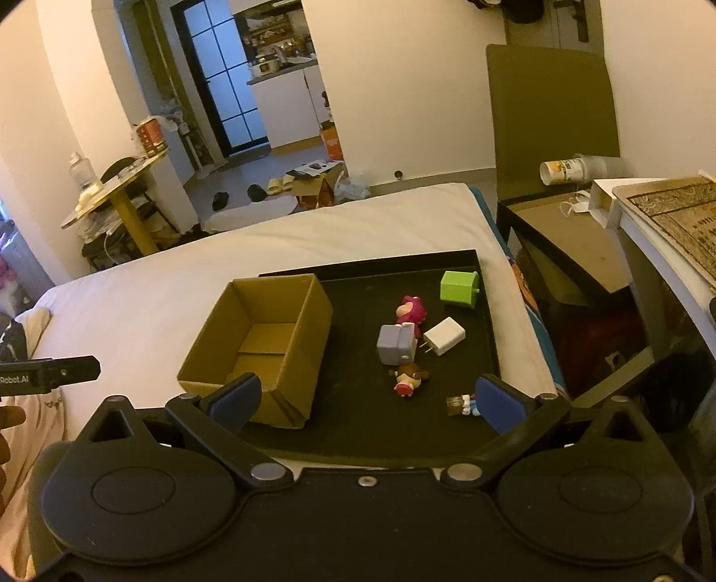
Question: Jaw opening for the green cube at (x=459, y=288)? Reply in plain English.
Answer: About 5.4 centimetres.

Question: Jaw opening for the white charger at (x=444, y=336)? Reply in plain English.
Answer: About 4.9 centimetres.

Question: how far apart the empty cardboard box at (x=264, y=340) and the black tray at (x=372, y=430)
Reply in plain English.
Answer: I get 21.4 centimetres.

Question: Please give distance of the small brown-haired doll at (x=408, y=378) from the cup at (x=560, y=170). Reply in plain English.
Answer: Around 59.6 centimetres, point to point.

Question: Which is at a greater distance from the camera, the black tray at (x=372, y=430) or the low black table at (x=568, y=242)? Reply in plain English.
Answer: The more distant is the low black table.

Question: Can you estimate how far the white charger at (x=444, y=336) is from the low black table at (x=568, y=242)? Reply in plain English.
Answer: About 32.9 centimetres, straight-line.

